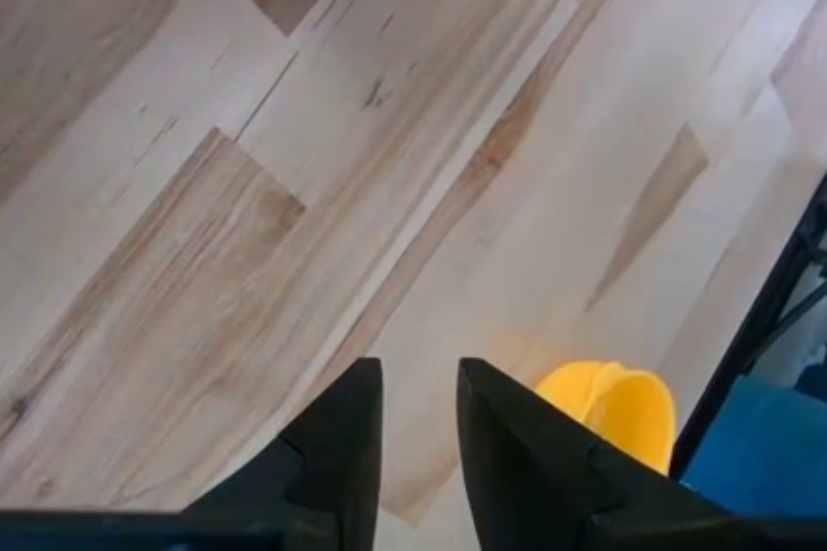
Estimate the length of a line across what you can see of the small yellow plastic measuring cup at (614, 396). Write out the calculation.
Actual size ≈ 6.0 cm
Edge pixels: (566, 364), (673, 436)
Size in pixels = √((673 − 566)² + (436 − 364)²) = 129 px
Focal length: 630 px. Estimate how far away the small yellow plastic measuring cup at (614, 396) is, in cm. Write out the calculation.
Distance = focal length × actual size / size in pixels = 630 × 6.0 / 129 = 29.3 cm
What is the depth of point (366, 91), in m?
0.234
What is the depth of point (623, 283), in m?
0.323
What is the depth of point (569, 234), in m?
0.298
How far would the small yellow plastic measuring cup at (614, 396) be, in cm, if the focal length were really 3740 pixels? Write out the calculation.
Distance = focal length × actual size / size in pixels = 3740 × 6.0 / 129 = 174.0 cm
